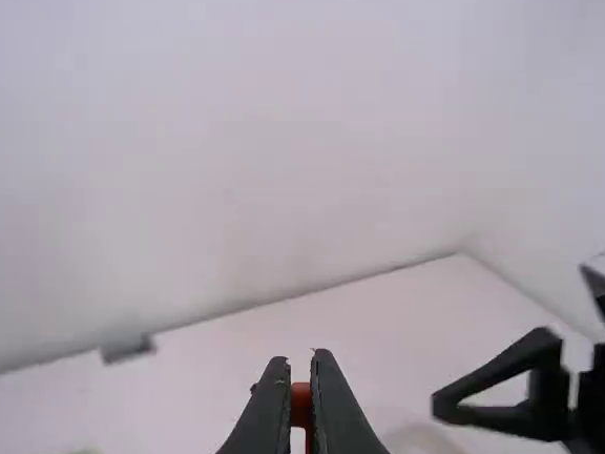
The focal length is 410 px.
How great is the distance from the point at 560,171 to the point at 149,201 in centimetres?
79.1

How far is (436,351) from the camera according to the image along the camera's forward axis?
2.196 feet

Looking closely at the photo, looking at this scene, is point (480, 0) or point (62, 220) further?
point (480, 0)

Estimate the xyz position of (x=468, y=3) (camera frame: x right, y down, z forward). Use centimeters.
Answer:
(24.6, -33.0, 60.1)

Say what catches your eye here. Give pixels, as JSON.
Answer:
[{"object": "thin red plastic cable tie", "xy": [297, 401]}]

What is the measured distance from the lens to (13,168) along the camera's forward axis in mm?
363

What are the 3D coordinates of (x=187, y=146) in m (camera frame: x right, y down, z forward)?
(-0.128, -0.089, 0.454)

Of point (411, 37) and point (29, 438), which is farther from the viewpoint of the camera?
point (411, 37)

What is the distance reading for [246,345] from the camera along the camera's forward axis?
57.3 centimetres

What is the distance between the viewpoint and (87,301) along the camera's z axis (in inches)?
18.89

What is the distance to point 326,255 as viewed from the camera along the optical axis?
0.71m

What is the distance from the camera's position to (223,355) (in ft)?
1.80

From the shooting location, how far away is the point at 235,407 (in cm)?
48.5

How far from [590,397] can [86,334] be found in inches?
20.10

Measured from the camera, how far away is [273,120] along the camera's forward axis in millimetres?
506

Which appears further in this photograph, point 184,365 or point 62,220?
point 184,365

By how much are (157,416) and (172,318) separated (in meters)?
0.15

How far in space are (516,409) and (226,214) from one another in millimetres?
394
